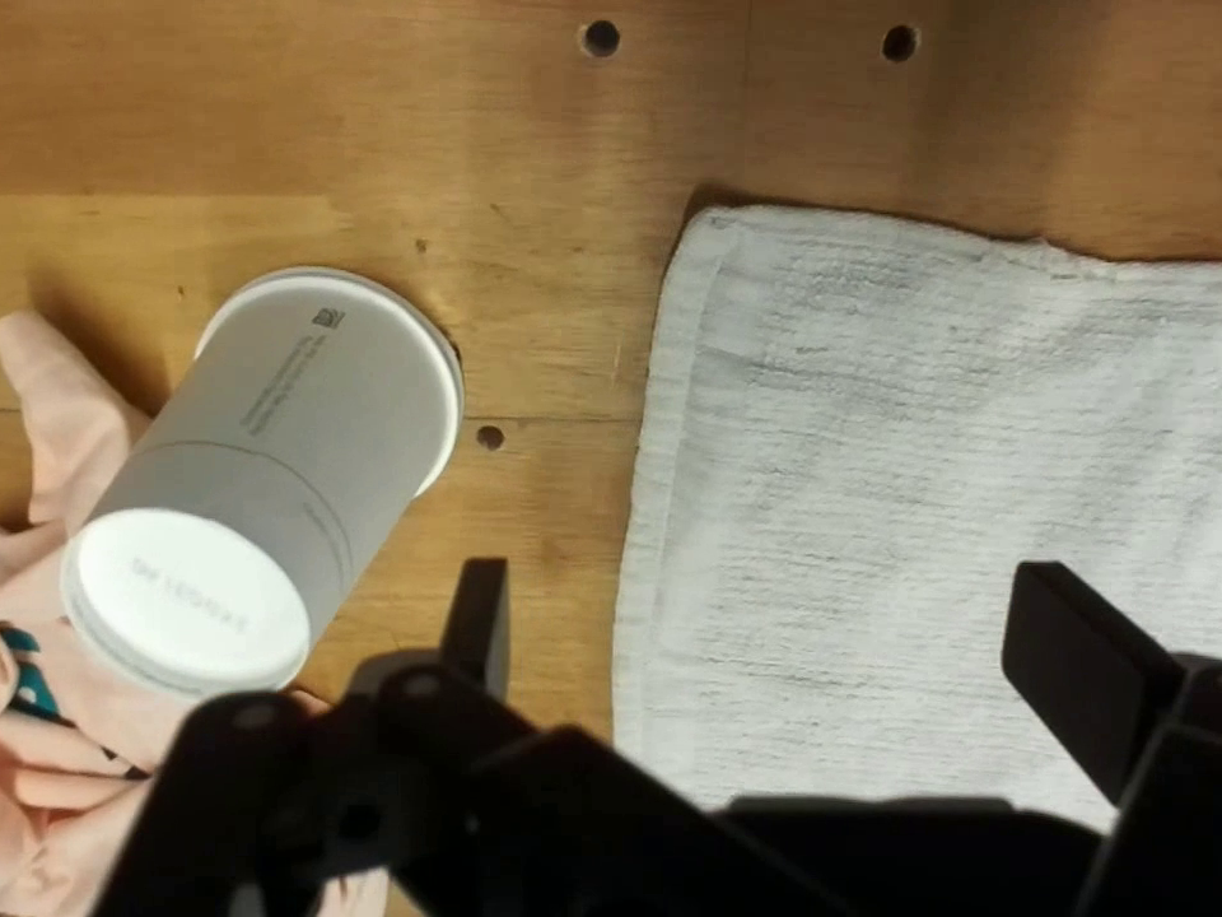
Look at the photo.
How wide is the white cup seen at (295, 443) from the gripper's point of view?
(A) 3.2 centimetres
(B) 6.6 centimetres
(B) 6.6 centimetres
length the white cup seen at (295, 443) please
(A) 6.4 centimetres
(B) 13.4 centimetres
(B) 13.4 centimetres
Report the point-to-point distance between the white towel seen at (952, 405) and the white cup seen at (295, 443).
(A) 171.6 centimetres
(B) 20.3 centimetres
(C) 84.2 centimetres
(D) 41.3 centimetres
(B) 20.3 centimetres
